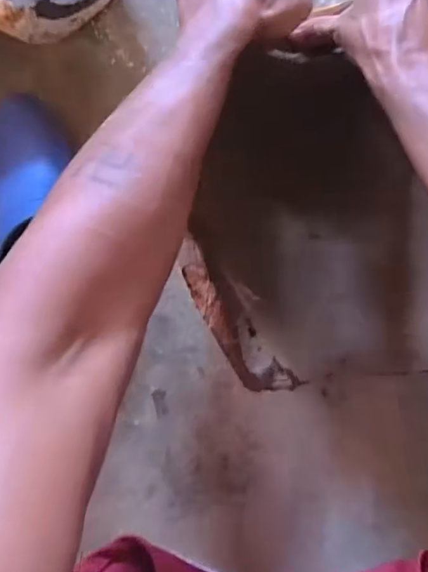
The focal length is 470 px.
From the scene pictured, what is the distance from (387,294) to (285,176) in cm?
15.9

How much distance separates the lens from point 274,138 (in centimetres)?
48.7

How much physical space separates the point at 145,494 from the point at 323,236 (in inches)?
13.00

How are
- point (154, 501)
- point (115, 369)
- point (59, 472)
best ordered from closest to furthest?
point (59, 472) < point (115, 369) < point (154, 501)

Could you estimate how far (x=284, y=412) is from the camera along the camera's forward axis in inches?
21.85

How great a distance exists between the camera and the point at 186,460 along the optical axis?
1.800 ft

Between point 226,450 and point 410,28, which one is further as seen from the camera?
point 226,450

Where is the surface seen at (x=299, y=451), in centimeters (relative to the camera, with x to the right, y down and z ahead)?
(9.4, 17.1, 55.6)

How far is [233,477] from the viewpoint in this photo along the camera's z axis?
552 mm

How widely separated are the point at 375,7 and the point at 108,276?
0.982ft

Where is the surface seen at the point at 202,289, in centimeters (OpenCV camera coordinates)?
(-0.9, -0.2, 39.7)

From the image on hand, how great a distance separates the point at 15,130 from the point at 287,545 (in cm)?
51.5

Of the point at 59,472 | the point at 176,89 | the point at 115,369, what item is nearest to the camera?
the point at 59,472

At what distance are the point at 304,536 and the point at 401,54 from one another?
1.593 feet

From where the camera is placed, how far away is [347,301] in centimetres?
49.7

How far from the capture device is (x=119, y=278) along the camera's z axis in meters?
0.234

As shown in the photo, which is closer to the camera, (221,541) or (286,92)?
(286,92)

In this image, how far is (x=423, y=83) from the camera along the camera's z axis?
0.317 metres

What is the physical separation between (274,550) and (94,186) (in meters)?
0.462

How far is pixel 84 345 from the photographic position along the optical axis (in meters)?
0.224

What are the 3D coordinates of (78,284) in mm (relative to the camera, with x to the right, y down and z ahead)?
(-61, -3, 220)

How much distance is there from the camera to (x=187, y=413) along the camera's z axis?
0.547 metres

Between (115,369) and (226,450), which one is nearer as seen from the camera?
(115,369)
